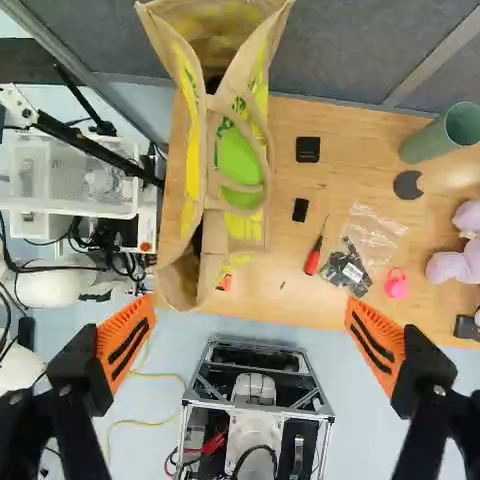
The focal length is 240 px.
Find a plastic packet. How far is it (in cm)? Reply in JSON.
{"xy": [370, 237], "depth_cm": 63.7}
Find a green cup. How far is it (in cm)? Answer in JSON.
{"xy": [461, 127], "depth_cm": 49.7}
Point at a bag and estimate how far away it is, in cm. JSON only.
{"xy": [216, 45], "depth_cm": 43.5}
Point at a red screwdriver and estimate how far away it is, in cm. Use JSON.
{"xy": [314, 255], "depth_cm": 62.5}
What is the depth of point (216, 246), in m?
0.377
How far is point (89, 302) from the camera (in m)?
1.381
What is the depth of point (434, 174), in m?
0.625
